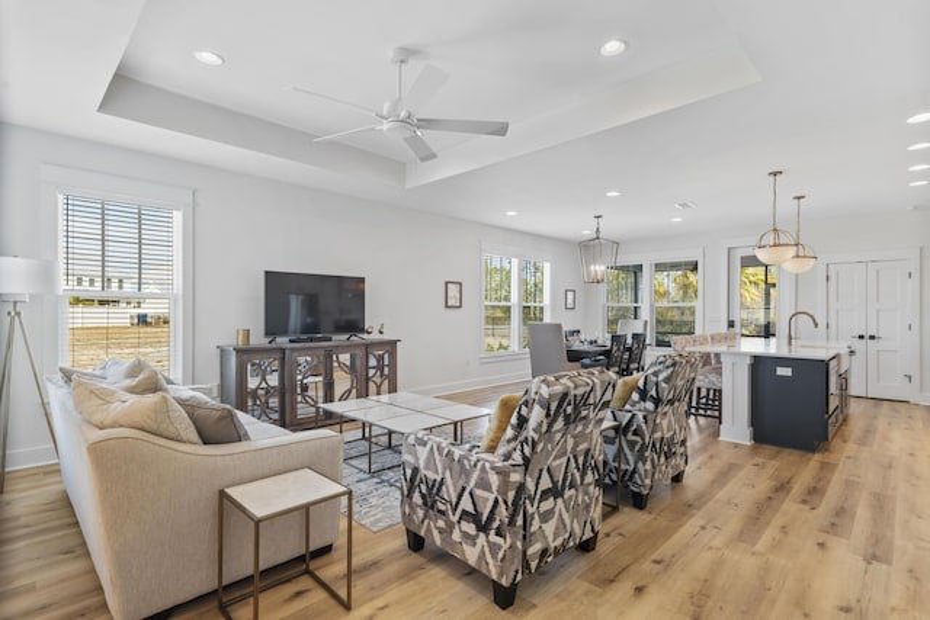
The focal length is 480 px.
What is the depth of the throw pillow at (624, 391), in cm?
304.5
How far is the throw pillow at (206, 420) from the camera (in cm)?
206.4
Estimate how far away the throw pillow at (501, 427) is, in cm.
215.2
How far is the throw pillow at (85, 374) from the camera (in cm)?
280.1
